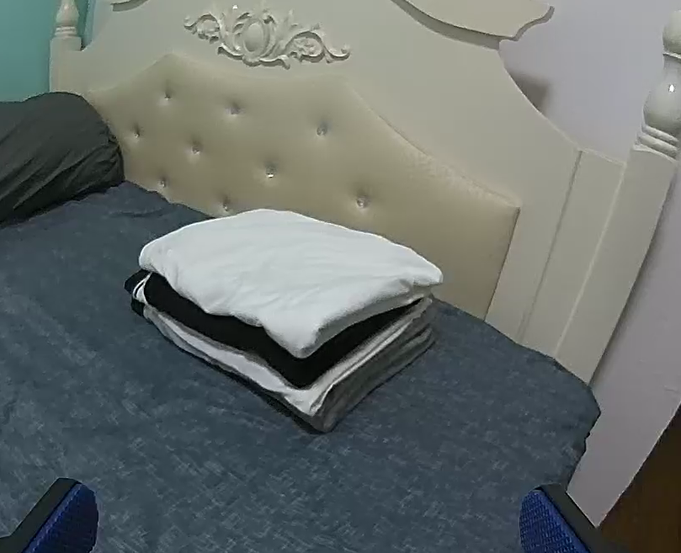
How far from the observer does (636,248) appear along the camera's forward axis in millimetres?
656

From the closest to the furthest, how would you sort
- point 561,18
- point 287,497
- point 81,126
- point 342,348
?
point 287,497
point 342,348
point 561,18
point 81,126

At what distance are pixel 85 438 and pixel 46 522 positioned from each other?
0.514 metres

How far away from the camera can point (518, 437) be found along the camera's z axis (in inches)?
23.80

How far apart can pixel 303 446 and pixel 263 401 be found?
0.091 meters

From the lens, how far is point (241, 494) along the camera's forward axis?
1.613 ft

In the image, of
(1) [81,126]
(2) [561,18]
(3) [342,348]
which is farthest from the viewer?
(1) [81,126]

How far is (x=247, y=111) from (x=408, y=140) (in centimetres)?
32.3

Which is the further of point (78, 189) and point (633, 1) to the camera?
point (78, 189)

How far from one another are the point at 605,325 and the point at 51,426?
787mm

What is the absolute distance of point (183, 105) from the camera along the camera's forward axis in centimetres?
100.1

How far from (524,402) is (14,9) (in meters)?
1.483

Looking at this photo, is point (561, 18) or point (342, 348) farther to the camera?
point (561, 18)

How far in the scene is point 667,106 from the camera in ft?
1.844

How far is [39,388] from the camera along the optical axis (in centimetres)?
57.0

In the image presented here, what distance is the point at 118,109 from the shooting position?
110.5 centimetres

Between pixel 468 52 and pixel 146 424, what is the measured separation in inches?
26.85

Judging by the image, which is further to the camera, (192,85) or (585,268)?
(192,85)

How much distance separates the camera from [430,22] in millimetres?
714

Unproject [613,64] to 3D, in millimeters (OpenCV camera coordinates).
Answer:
(423, -336, 665)

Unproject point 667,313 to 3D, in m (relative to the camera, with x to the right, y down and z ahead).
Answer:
(0.525, 0.047, 0.699)

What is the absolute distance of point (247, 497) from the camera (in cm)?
49.1

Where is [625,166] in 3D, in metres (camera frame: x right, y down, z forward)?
(0.406, -0.164, 0.640)
